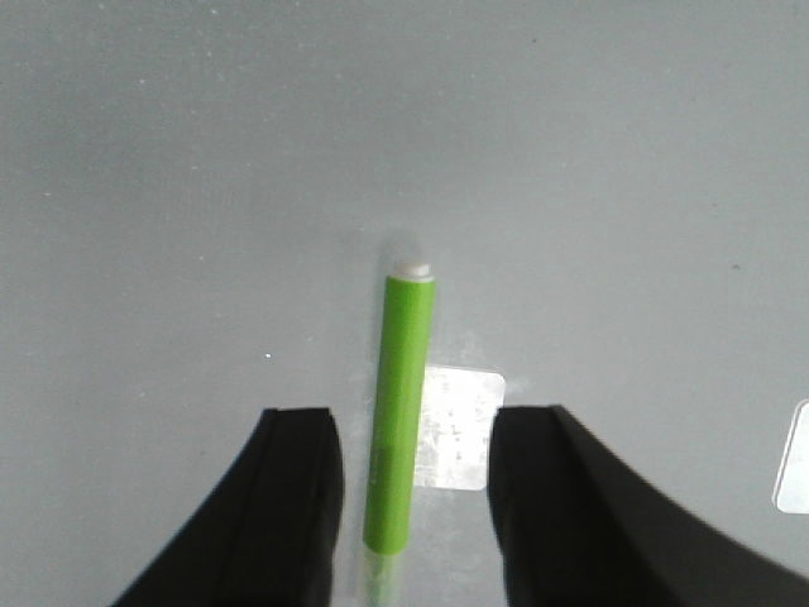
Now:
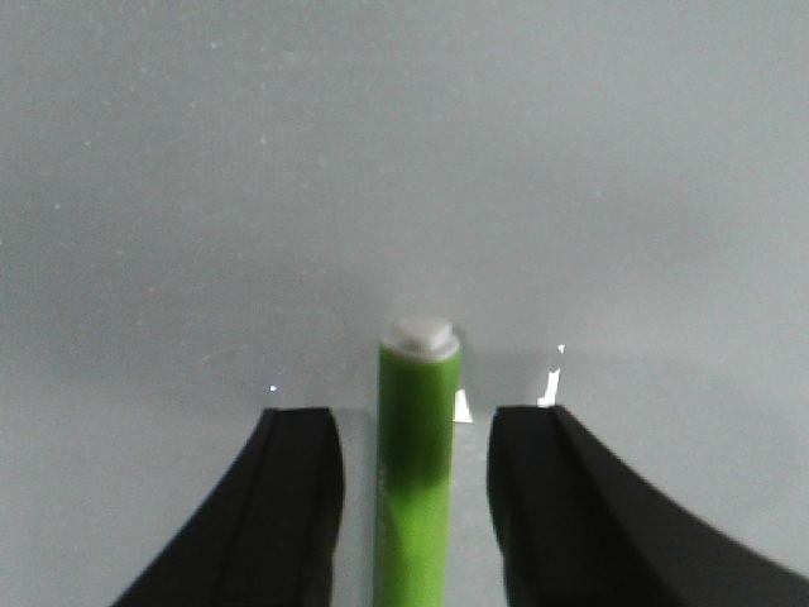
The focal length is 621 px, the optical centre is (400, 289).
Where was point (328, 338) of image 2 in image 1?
[355, 276]
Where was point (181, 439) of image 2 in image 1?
[257, 339]
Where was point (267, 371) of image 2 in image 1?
[316, 295]
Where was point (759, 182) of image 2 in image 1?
[607, 194]
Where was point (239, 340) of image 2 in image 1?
[300, 275]
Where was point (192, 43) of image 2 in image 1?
[292, 97]
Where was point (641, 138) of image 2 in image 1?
[541, 165]
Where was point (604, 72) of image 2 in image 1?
[520, 127]
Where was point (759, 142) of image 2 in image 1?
[606, 171]
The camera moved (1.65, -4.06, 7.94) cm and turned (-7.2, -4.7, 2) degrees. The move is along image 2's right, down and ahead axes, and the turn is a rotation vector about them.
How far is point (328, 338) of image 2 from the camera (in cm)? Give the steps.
Match in image 1: (355, 276)
Lens distortion: small
With the camera's turn undone = (355, 276) rotated by (7.2, 4.7, -2) degrees = (404, 198)
Parallax in y = 198 − 338 = -140 px
Pixels from centre = 198 − 289 = -91 px
Depth = (focal length × move down − pixels from centre × move ahead) / parallax = (621 × (-4.06) − (-91) × 7.94) / (-140) = (-2521.26 − (-722.54)) / (-140) = -1798.72 / (-140) = 12.8 cm
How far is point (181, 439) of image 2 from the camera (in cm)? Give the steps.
Match in image 1: (257, 339)
Lens distortion: small
With the camera's turn undone = (257, 339) rotated by (7.2, 4.7, -2) degrees = (311, 265)
Parallax in y = 265 − 439 = -174 px
Pixels from centre = 265 − 289 = -24 px
Depth = (focal length × move down − pixels from centre × move ahead) / parallax = (621 × (-4.06) − (-24) × 7.94) / (-174) = (-2521.26 − (-190.56)) / (-174) = -2330.7 / (-174) = 13.4 cm
